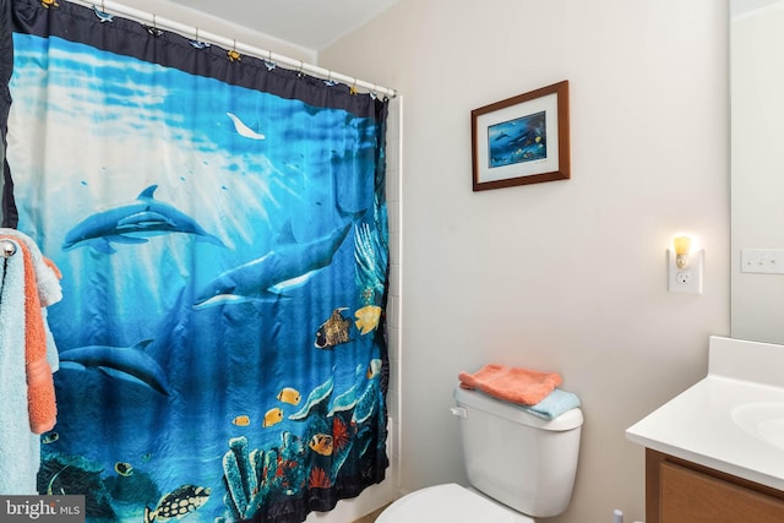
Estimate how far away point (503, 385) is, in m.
1.434
